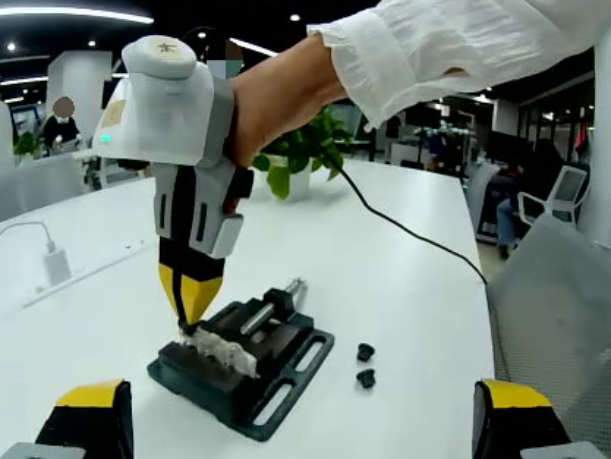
Q: What distance is the leafy plant @ <323, 148> from the camera at (inches)? Roughly is fine.
A: 32 in
Q: I want to know how far pixel <73, 245> is from the camera. (in inches) Roughly is fine.
A: 20 in
Q: Need depth of pixel <484, 298> from the camera. (in inches) Roughly is fine.
A: 17 in
Q: Tell me how far into the scene pixel <221, 85> sits, measured from the camera. (in inches) Roughly is fine.
A: 7 in
Q: Work out whether pixel <186, 426> or pixel <526, 361> is the more distant one.
A: Pixel <526, 361>
